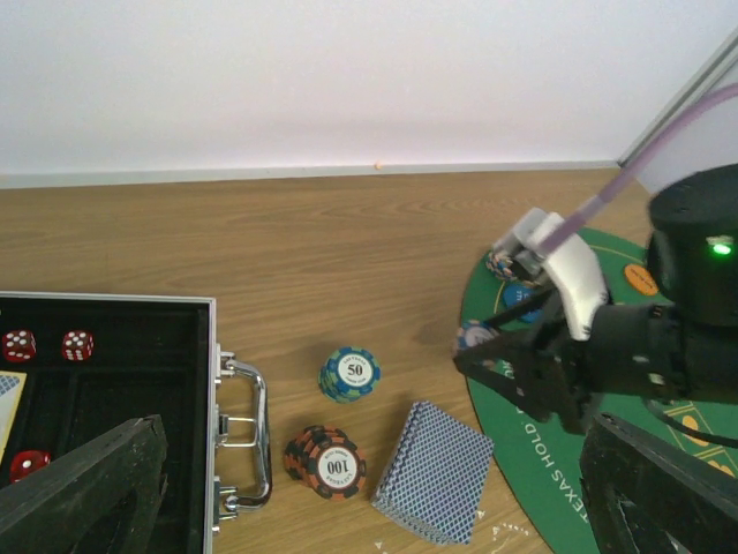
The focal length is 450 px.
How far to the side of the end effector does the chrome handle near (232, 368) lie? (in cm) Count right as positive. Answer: -10
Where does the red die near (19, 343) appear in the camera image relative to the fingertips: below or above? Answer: above
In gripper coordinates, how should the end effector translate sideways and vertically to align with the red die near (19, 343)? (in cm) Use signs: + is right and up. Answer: (-24, -10)
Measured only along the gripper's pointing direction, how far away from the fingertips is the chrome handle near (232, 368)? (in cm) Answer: 20
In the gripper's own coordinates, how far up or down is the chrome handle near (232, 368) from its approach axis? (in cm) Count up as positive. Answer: -13
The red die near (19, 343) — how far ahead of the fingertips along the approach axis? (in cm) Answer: 18
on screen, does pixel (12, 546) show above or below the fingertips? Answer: below
